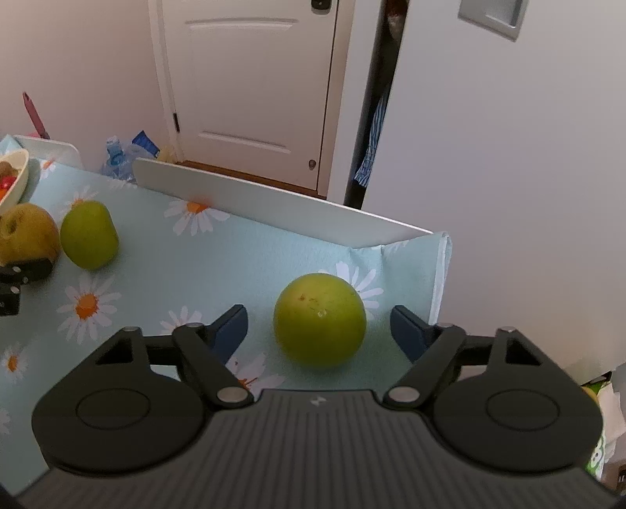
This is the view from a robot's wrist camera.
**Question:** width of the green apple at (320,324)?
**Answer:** 4.8 cm.

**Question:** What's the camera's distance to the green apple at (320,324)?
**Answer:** 13.7 cm.

